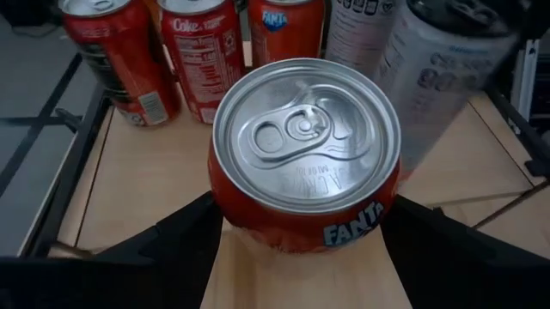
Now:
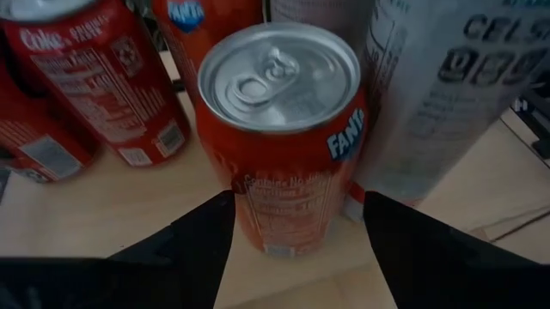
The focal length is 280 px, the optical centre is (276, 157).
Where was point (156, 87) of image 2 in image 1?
[238, 66]
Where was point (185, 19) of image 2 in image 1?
[273, 23]
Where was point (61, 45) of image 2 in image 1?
[196, 30]
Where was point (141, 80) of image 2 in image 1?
[231, 59]
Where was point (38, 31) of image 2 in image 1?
[185, 20]
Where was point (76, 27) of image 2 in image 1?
[207, 20]
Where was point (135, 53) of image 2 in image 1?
[233, 41]
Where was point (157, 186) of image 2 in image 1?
hidden
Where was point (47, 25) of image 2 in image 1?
[191, 17]
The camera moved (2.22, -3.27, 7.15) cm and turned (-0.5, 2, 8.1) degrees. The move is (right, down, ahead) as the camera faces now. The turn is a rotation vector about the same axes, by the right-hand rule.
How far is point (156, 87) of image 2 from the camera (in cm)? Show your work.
Match in image 1: (238, 66)
Lens distortion: small
Corrected for the turn = (238, 66) rotated by (0.5, -2, -8.1) degrees = (215, 70)
Parallax in x = 215 − 156 = 59 px
Pixels from centre = 215 − 276 = -61 px
Depth = (focal length × move right − pixels from centre × move ahead) ÷ parallax = (280 × 2.22 − (-61) × 7.15) ÷ 59 = (621.6 − (-436.15)) ÷ 59 = 1057.75 ÷ 59 = 17.9 cm
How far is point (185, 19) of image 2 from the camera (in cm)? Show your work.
Match in image 1: (273, 23)
Lens distortion: small
Corrected for the turn = (273, 23) rotated by (0.5, -2, -8.1) degrees = (244, 22)
Parallax in x = 244 − 185 = 59 px
Pixels from centre = 244 − 276 = -32 px
Depth = (focal length × move right − pixels from centre × move ahead) ÷ parallax = (280 × 2.22 − (-32) × 7.15) ÷ 59 = (621.6 − (-228.8)) ÷ 59 = 850.4 ÷ 59 = 14.4 cm
